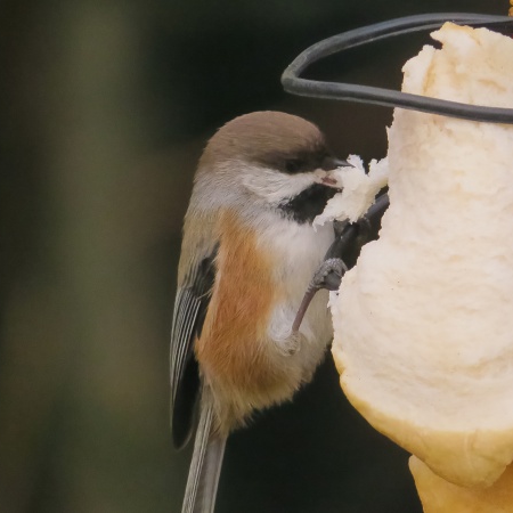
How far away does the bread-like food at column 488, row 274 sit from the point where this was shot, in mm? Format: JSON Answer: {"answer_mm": 301}
